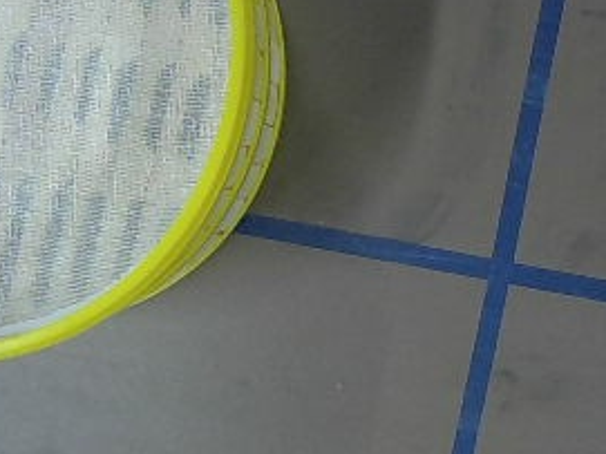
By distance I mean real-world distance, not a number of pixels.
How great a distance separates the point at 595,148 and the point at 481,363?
4.34 inches

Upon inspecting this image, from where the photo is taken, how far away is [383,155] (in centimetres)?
46.8

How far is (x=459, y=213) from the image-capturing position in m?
0.466

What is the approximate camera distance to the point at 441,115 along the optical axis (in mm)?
464

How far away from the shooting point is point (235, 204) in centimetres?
41.9

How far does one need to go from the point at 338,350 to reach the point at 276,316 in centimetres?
3.3

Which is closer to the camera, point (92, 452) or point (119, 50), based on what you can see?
point (119, 50)

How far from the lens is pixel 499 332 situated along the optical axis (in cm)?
46.8

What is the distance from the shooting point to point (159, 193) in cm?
38.7

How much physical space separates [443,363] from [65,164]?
0.192 meters

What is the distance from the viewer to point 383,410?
0.475 metres

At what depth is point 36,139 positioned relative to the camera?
0.394 m

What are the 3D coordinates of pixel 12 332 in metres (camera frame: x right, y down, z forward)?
(-0.105, 0.038, 0.381)

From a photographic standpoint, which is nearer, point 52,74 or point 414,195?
point 52,74

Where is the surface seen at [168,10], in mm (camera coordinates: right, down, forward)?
(-48, -78, 384)

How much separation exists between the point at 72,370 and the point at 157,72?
6.59 inches

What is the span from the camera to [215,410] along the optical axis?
48.1 cm

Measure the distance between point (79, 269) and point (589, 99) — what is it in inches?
9.17

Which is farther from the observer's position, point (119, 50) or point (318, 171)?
point (318, 171)

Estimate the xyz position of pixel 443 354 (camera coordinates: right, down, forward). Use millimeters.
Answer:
(65, 59, 471)
